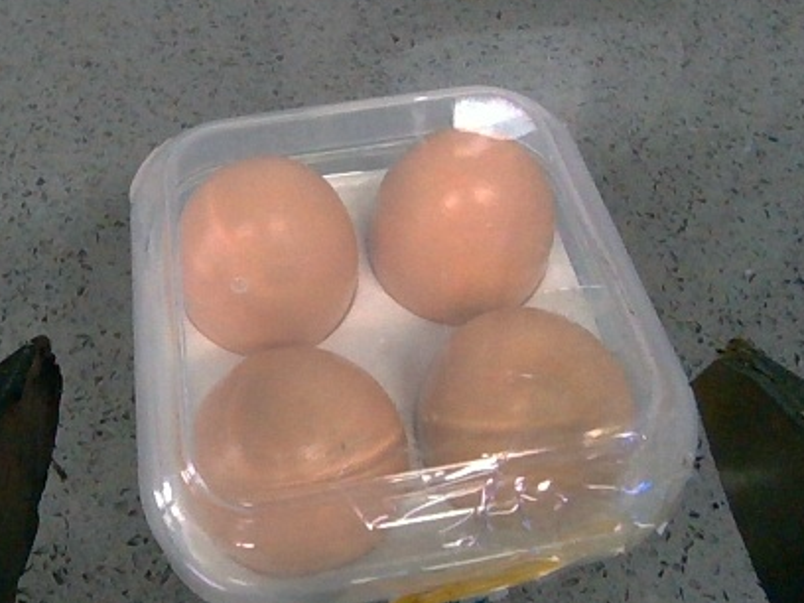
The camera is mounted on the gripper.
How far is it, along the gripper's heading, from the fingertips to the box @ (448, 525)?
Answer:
1.2 cm
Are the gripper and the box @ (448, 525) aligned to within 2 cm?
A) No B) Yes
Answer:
A) No
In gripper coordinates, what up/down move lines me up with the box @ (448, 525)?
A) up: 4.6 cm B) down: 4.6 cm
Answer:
B) down: 4.6 cm
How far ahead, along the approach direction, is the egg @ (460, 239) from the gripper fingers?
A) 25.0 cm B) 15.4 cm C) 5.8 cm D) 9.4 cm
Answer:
C) 5.8 cm
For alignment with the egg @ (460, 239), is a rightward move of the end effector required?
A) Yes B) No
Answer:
A) Yes
